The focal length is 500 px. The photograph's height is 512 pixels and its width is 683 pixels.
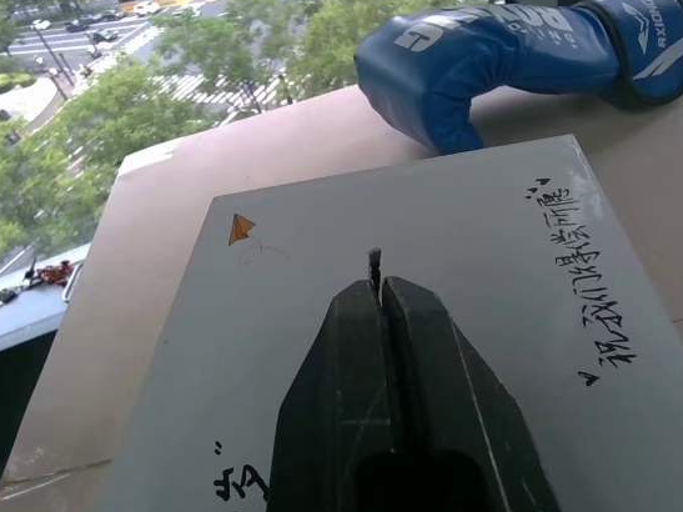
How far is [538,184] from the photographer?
0.144 metres

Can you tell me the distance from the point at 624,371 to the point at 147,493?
0.106 meters

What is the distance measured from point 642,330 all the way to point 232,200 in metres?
0.138

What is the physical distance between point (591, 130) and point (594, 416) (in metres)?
0.308

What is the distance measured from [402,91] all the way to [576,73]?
12.1 centimetres

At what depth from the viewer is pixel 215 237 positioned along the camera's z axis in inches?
6.59

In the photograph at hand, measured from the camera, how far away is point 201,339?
0.133 m

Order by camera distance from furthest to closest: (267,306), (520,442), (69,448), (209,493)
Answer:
(69,448) → (267,306) → (209,493) → (520,442)

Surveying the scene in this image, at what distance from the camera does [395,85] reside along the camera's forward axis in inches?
14.23

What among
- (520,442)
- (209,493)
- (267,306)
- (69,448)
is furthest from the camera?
(69,448)

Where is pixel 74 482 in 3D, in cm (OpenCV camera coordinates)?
(-14.0, 11.9, 25.1)

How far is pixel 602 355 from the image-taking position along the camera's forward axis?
10.1 centimetres

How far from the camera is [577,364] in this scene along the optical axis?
0.100 meters

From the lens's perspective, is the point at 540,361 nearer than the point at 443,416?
No

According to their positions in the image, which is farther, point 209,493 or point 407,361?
point 209,493

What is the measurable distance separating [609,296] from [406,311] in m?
0.061

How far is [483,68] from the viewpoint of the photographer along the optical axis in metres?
0.318

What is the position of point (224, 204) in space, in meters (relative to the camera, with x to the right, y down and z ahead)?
(-0.044, -0.019, 0.185)

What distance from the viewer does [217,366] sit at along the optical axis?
4.89 inches

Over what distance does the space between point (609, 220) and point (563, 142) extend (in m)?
0.045

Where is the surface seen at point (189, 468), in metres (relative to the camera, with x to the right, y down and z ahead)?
(-0.033, 0.046, 0.103)

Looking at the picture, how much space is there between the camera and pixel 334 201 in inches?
6.55
